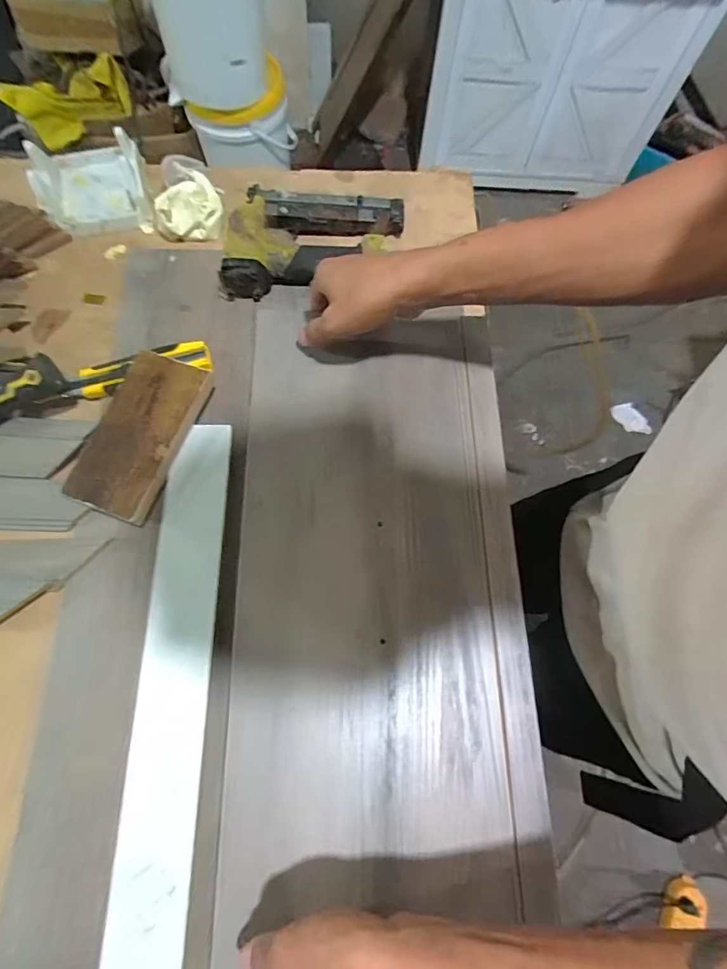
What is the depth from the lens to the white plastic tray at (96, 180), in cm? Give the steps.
Edge pixels: (28, 180), (146, 181)
Real span across the line of sight ~ 13.4 cm
Apparent span = sqrt((146 - 28)**2 + (181 - 180)**2) = 118 px
Focal length ~ 470 px
Depth = focal length * real span / apparent span = 470 * 13.4 / 118 = 53.4 cm
